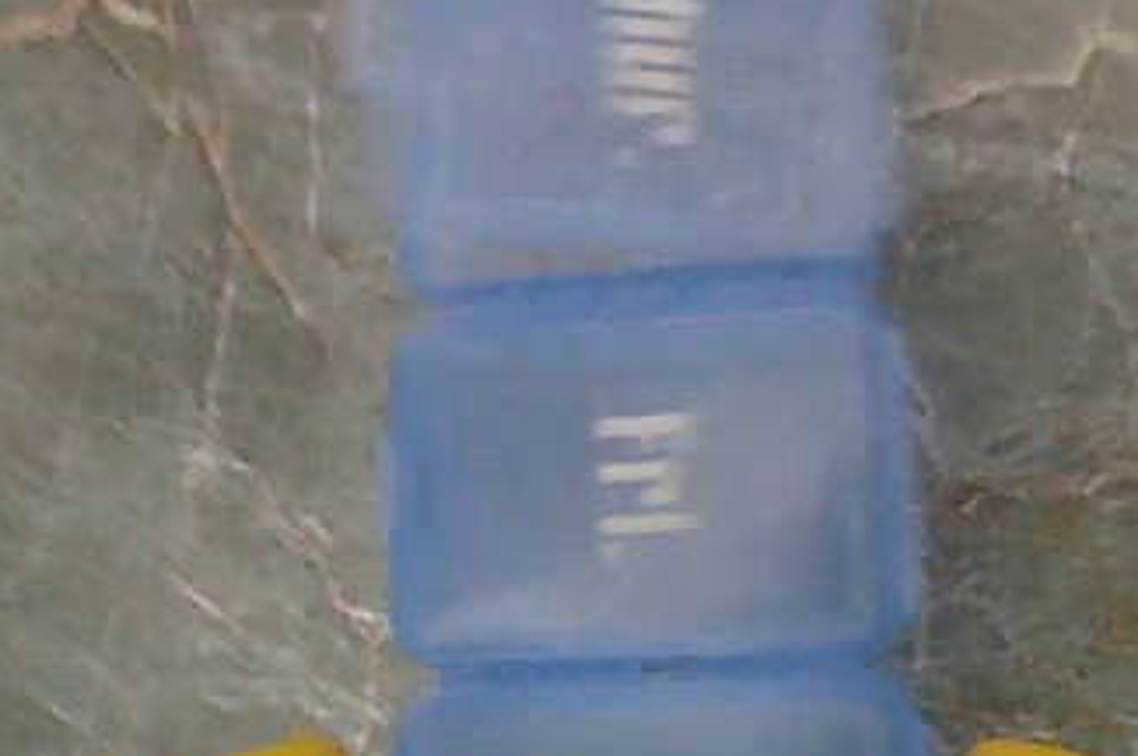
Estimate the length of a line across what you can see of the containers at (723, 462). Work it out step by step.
Actual span ~ 4.0 cm
Opposite edges: (388, 481), (909, 452)
Apparent span = sqrt((909 - 388)**2 + (481 - 452)**2) = 522 px
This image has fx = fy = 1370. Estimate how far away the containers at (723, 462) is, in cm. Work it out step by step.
Depth = focal length * actual span / apparent span = 1370 * 4.0 / 522 = 10.5 cm
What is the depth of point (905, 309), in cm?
12.7
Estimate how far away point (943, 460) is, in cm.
12.6
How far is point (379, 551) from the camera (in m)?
0.142
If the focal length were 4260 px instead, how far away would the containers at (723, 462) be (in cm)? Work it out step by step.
Depth = focal length * actual span / apparent span = 4260 * 4.0 / 522 = 32.6 cm
